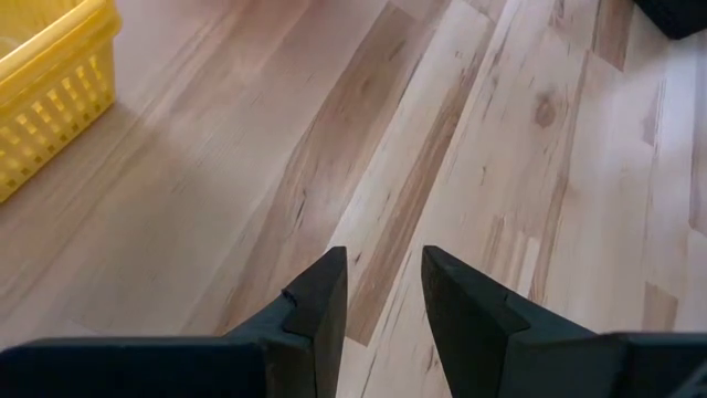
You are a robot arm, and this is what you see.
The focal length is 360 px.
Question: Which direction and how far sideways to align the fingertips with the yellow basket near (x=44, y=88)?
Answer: 13 centimeters left

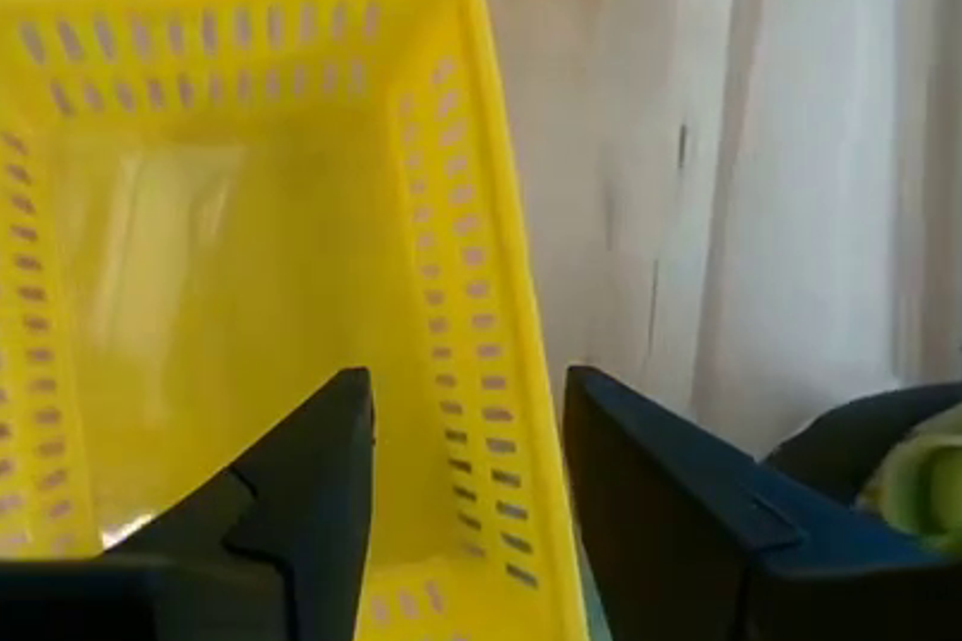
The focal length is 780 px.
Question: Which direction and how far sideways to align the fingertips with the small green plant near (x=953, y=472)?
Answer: 10 centimeters right

